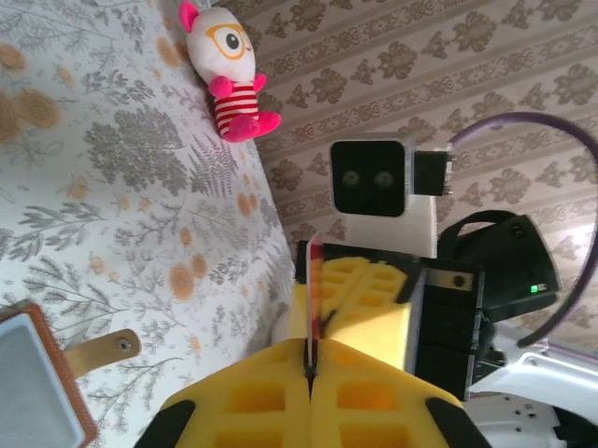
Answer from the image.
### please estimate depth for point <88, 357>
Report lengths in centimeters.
25.7 cm.

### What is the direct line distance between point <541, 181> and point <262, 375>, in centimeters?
72.6 cm.

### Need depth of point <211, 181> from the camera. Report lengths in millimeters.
505 mm.

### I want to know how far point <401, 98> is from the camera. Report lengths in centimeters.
67.3 cm.

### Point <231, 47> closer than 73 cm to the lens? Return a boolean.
True

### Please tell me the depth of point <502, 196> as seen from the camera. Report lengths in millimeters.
666 mm.

